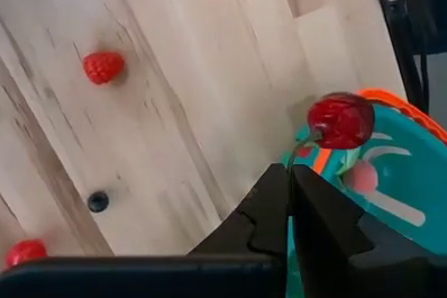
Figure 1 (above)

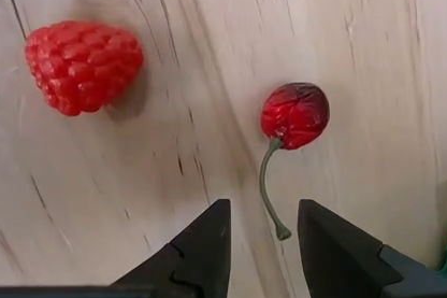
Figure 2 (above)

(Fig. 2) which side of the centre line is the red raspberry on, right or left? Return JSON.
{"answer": "left"}
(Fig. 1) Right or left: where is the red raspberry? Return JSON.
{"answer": "left"}
